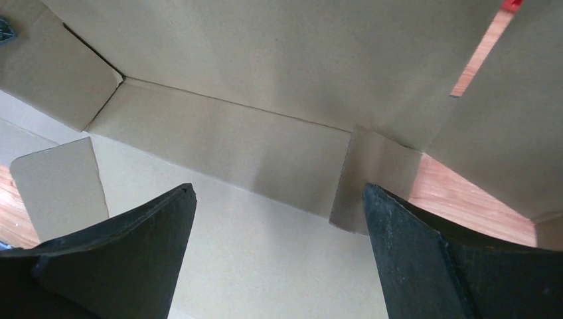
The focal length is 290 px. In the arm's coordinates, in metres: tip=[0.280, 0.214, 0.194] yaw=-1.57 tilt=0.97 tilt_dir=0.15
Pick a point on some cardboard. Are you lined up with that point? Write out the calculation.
Cardboard: at (55, 74)
Spot straight below the gripper: (285, 189)
Error right in the picture ≈ -0.162 m
Error up in the picture ≈ 0.083 m
Picture right, in the arm's axes = (cos(yaw), sin(yaw)) = (cos(-1.57), sin(-1.57)) = (0.001, -1.000)
Picture up, in the arm's axes = (-sin(yaw), cos(yaw)) = (1.000, 0.001)
Move = error right × picture right + error up × picture up = -0.162 × (0.001, -1.000) + 0.083 × (1.000, 0.001) = (0.083, 0.162) m
Goal = tip + move = (0.280, 0.214) + (0.083, 0.162) = (0.363, 0.376) m
Length of the move = √(0.083² + 0.162²) = 0.182 m
Lined up (within 0.02 m)? 0.182 ≥ 0.02, so no
